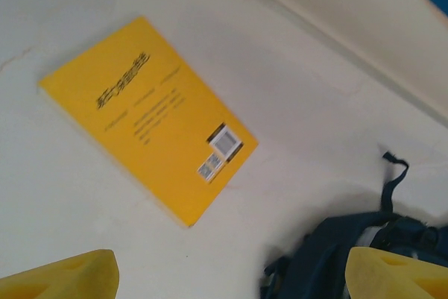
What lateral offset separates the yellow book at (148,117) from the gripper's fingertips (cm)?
left by 8.8

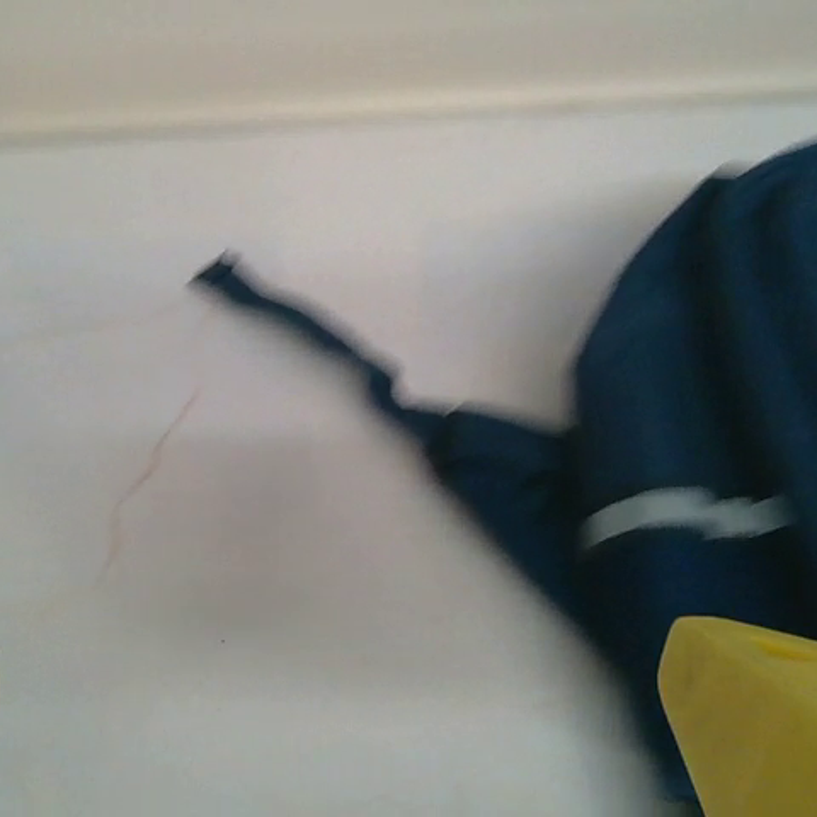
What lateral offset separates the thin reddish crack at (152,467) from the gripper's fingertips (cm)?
left by 7.4

